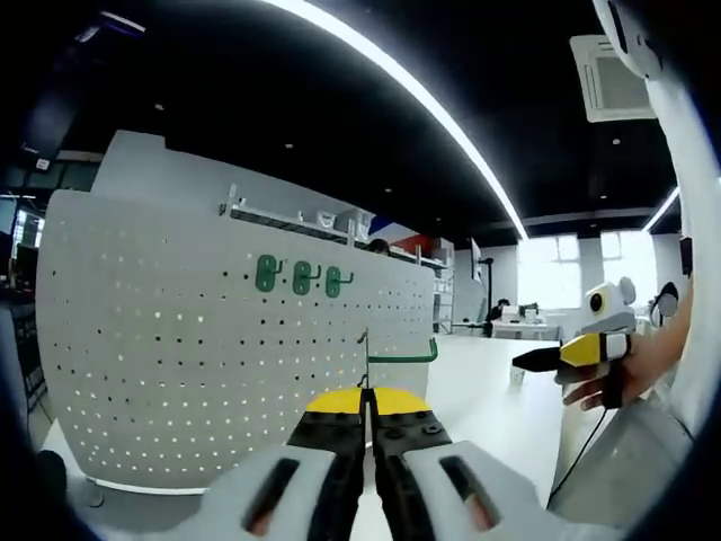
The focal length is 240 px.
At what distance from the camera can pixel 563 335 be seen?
3.723 m

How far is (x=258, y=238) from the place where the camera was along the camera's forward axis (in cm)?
26.3

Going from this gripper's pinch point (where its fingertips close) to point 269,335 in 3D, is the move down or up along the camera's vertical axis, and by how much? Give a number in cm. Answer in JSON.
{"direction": "down", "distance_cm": 2.3}

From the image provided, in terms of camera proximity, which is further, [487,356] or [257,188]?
[257,188]

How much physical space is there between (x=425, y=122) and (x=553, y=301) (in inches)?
189.63

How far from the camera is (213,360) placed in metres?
0.217

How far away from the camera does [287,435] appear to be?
10.68 inches

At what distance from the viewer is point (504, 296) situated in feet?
16.297

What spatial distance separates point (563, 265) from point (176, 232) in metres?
6.335

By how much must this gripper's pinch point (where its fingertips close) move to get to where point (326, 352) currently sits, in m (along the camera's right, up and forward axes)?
(-0.052, -0.060, 0.204)

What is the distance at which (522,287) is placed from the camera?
15.595ft

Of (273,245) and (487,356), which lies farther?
(487,356)

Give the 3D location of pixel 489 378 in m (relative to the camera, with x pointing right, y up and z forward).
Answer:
(0.496, -0.406, 0.784)

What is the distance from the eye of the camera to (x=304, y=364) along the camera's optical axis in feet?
0.990

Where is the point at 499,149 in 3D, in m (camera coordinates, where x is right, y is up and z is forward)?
(1.700, 1.575, 2.327)

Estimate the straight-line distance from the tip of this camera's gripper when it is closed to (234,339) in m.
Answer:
0.186

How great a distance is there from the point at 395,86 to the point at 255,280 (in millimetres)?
2220

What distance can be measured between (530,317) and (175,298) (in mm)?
4220

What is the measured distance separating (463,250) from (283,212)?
439.6 cm

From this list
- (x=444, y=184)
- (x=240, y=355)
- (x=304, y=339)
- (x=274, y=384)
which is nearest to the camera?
(x=240, y=355)

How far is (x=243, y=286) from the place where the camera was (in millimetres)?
250

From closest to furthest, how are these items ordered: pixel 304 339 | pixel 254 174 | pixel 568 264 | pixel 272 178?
pixel 304 339, pixel 254 174, pixel 272 178, pixel 568 264

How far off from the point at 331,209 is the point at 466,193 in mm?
2180

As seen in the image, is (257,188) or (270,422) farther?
(257,188)

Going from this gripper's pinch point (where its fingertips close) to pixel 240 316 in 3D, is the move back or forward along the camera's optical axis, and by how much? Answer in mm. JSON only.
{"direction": "forward", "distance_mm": 121}

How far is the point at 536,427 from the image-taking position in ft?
1.173

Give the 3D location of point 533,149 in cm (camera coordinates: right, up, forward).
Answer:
(217.8, 161.5, 216.2)
